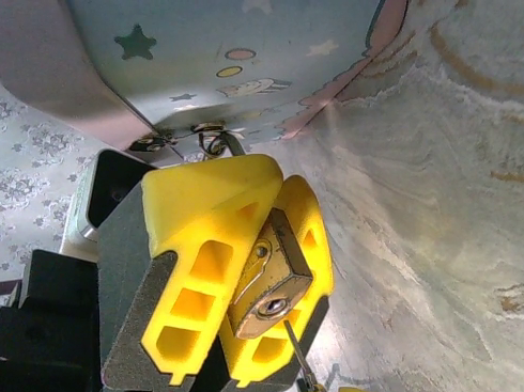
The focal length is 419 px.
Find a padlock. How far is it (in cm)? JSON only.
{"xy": [266, 279], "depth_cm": 10.6}
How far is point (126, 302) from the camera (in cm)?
9.8
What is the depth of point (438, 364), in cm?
10.6
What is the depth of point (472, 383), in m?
0.090
